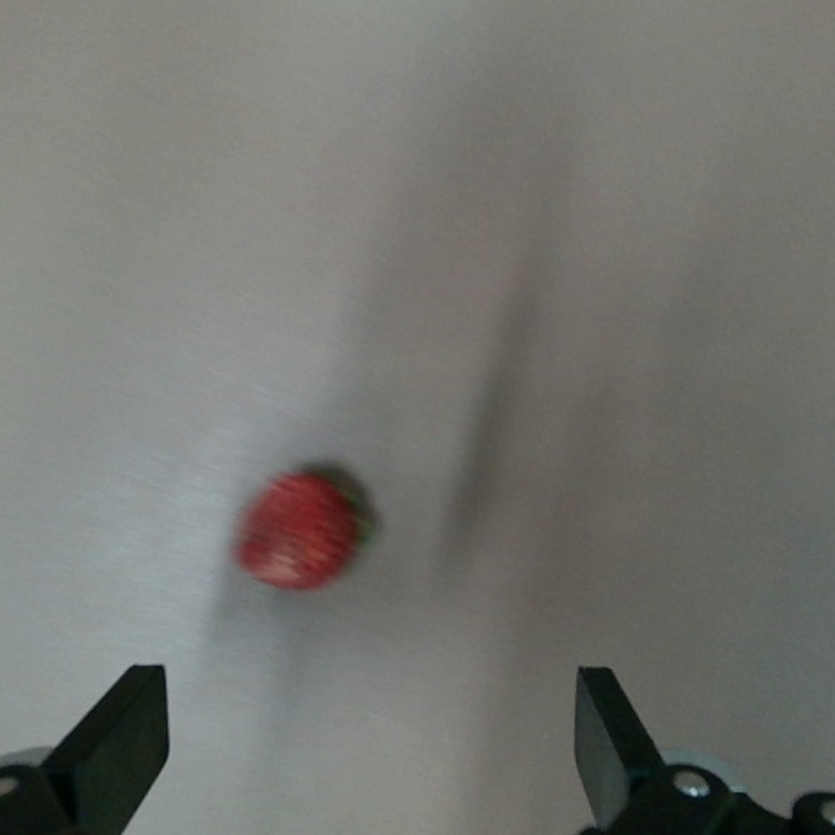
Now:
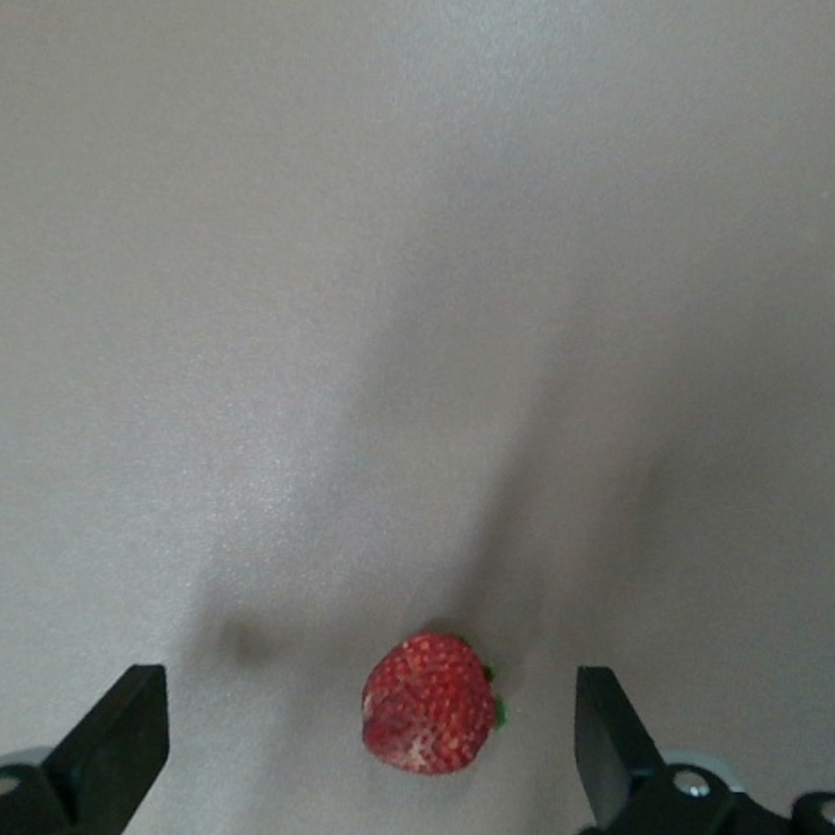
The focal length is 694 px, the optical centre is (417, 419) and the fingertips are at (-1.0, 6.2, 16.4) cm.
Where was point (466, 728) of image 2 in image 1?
[328, 543]
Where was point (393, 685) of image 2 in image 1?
[259, 515]
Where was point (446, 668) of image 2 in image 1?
[308, 499]
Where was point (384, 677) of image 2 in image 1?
[250, 510]
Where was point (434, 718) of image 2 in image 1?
[297, 536]
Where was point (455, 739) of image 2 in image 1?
[320, 553]
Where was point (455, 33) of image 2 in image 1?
out of view
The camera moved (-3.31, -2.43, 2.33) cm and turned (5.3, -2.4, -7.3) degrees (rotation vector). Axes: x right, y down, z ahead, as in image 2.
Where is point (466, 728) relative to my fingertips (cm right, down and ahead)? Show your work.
Match in image 1: (328, 543)
Lens distortion: small
Without the rotation = (328, 543) rotated by (-5.3, 2.4, 7.3) degrees = (336, 599)
Disparity in x = 336 - 466 = -130 px
Pixels from centre = 336 - 417 = -81 px
Depth = (focal length × move right - pixels from centre × move ahead) / disparity = (694 × (-3.31) - (-81) × 2.33) / (-130) = (-2297.14 - (-188.73)) / (-130) = -2108.41 / (-130) = 16.2 cm
Right of the camera = (x - centre x) × depth / focal length = (466 - 417) × 16.2 / 694 = 1.1 cm
Down from the camera = (y - centre y) × depth / focal length = (728 - 419) × 16.2 / 694 = 7.2 cm
Offset = (right, down, depth) - fingertips = (1.1, 7.2, 16.2) - (-1.0, 6.2, 16.4) = (2.1, 1.0, -0.2) cm
Would closing now pinch that exact spot? maybe
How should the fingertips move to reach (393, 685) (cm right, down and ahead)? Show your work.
Match in image 1: (259, 515)
Lens distortion: small
Without the rotation = (259, 515) rotated by (-5.3, 2.4, 7.3) degrees = (272, 561)
Disparity in y = 561 - 685 = -124 px
Pixels from centre = 561 - 419 = 142 px
Depth = (focal length × move down - pixels from centre × move ahead) / disparity = (694 × (-2.43) - 142 × 2.33) / (-124) = (-1686.42 - 330.86) / (-124) = -2017.28 / (-124) = 16.3 cm
Right of the camera = (x - centre x) × depth / focal length = (393 - 417) × 16.3 / 694 = -0.6 cm
Down from the camera = (y - centre y) × depth / focal length = (685 - 419) × 16.3 / 694 = 6.2 cm
Offset = (right, down, depth) - fingertips = (-0.6, 6.2, 16.3) - (-1.0, 6.2, 16.4) = (0.4, 0.0, -0.1) cm
Would closing now pinch that exact spot? yes
